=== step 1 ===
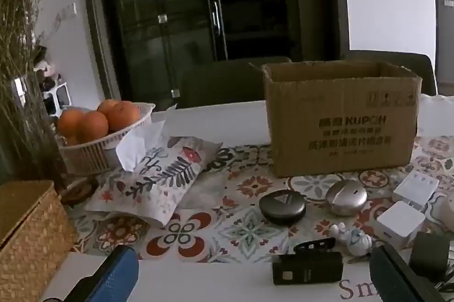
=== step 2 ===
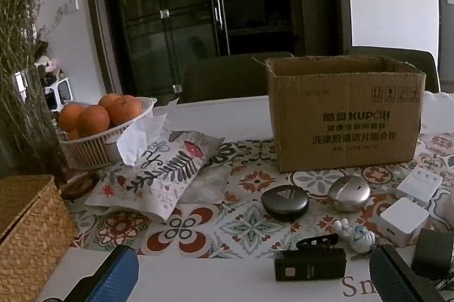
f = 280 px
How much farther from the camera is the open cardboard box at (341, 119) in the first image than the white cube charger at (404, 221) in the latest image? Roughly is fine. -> 9cm
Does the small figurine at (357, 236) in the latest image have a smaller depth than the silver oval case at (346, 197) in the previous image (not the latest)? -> yep
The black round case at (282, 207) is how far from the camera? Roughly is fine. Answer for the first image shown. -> 34cm
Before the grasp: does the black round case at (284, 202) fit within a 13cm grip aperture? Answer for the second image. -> yep
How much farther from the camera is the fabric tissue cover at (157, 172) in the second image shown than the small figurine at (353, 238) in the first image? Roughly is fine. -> 8cm
